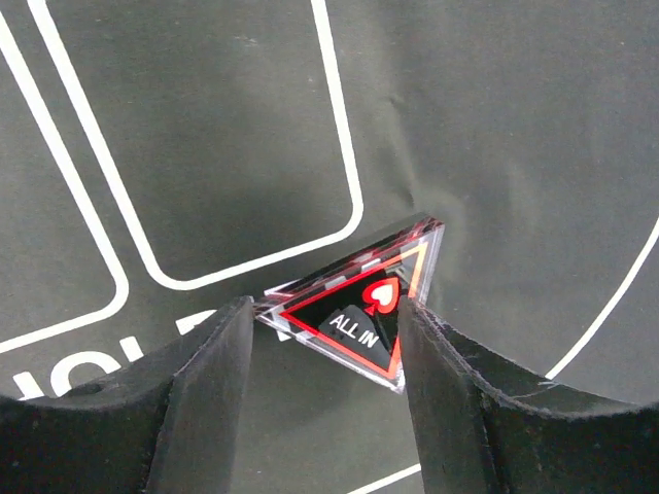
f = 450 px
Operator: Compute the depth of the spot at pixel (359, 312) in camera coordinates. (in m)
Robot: about 0.162 metres
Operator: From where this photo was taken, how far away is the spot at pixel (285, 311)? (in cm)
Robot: about 15.4 centimetres
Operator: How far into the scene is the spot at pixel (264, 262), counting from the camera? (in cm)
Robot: about 14.8 centimetres
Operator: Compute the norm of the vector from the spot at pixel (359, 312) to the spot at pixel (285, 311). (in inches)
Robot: about 1.1 inches
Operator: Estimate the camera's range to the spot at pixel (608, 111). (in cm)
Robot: about 16.9 centimetres
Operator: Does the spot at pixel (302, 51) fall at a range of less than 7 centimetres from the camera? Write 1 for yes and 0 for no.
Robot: 0
